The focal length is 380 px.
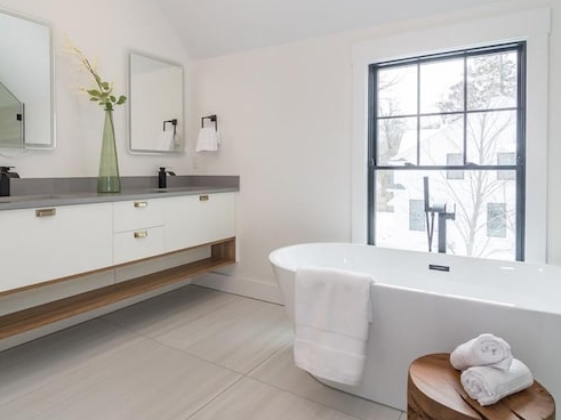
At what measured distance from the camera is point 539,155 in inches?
91.6

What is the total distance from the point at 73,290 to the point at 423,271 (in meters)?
2.38

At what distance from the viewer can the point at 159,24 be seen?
3.26m

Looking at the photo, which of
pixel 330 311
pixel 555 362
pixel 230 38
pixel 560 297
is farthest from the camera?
pixel 230 38

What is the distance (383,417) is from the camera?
1.79m

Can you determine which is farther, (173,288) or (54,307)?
(173,288)

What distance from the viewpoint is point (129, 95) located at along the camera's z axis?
3.03 meters

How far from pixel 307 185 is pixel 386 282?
38.8 inches

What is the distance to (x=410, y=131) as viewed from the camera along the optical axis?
280 centimetres

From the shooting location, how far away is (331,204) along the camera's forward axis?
9.86 ft

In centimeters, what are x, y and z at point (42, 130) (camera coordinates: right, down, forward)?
(-158, -53, 243)

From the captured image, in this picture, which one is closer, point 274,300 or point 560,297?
point 560,297

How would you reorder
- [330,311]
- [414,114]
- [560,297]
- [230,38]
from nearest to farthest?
[330,311]
[560,297]
[414,114]
[230,38]

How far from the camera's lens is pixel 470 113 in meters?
2.58

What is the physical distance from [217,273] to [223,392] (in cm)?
176

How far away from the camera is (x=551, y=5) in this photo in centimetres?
225

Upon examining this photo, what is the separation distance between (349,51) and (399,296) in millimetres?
1953

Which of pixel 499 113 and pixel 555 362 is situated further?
pixel 499 113

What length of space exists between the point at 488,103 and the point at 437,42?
52 centimetres

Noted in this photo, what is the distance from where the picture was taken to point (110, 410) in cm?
176

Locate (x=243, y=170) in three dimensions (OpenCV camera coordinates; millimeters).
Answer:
(-337, -359, 3427)

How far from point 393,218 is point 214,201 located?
4.79 feet

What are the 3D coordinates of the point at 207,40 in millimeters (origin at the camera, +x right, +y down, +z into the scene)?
(-669, -1545, 3384)
